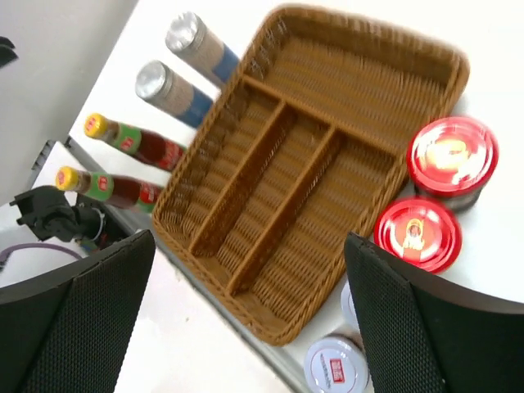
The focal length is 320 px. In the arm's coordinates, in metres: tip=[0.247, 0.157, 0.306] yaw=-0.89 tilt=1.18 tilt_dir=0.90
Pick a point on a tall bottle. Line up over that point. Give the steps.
Tall bottle: pixel (144, 145)
Going straight down, the gripper lands at: (366, 263)
Gap right in the image ~ -0.279 m
Gap up in the image ~ 0.168 m
Image right, in the arm's axes = (cos(yaw), sin(yaw)) = (cos(-0.89), sin(-0.89)) = (0.629, -0.777)
Image up, in the arm's axes = (-sin(yaw), cos(yaw)) = (0.777, 0.629)
Move = gap right * image right + gap up * image up = -0.279 * (0.629, -0.777) + 0.168 * (0.777, 0.629) = (-0.045, 0.322) m
Target = tip + move = (0.247, 0.157) + (-0.045, 0.322) = (0.202, 0.479) m
Distance to move = sqrt((-0.045)**2 + 0.322**2) = 0.325 m
Lined up before moving (within 0.02 m)? 0.325 >= 0.02, so no
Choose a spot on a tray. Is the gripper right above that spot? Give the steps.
Tray: pixel (291, 165)
Going straight down, the gripper lands at: (366, 263)
Gap right in the image ~ -0.095 m
Gap up in the image ~ 0.142 m
Image right, in the arm's axes = (cos(yaw), sin(yaw)) = (cos(-0.89), sin(-0.89)) = (0.629, -0.777)
Image up, in the arm's axes = (-sin(yaw), cos(yaw)) = (0.777, 0.629)
Move = gap right * image right + gap up * image up = -0.095 * (0.629, -0.777) + 0.142 * (0.777, 0.629) = (0.051, 0.163) m
Target = tip + move = (0.247, 0.157) + (0.051, 0.163) = (0.298, 0.320) m
Distance to move = sqrt(0.051**2 + 0.163**2) = 0.171 m
Lined up (within 0.02 m)? 0.171 >= 0.02, so no
